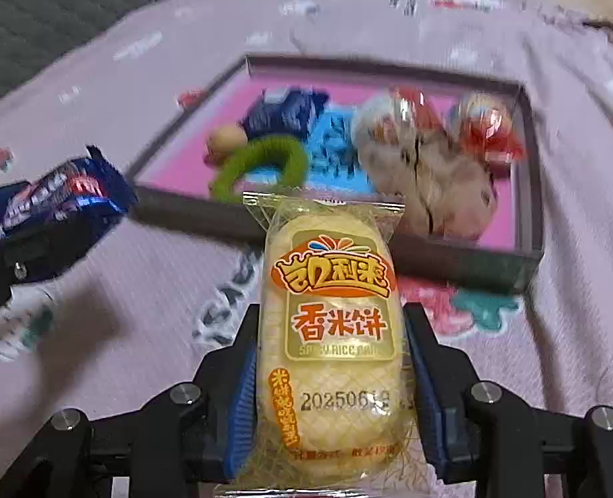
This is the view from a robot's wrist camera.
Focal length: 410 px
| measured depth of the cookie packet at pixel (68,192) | 15.6 centimeters |
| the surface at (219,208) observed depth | 26.8 centimeters |
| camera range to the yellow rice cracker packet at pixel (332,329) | 9.9 centimeters |
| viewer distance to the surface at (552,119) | 33.0 centimeters |
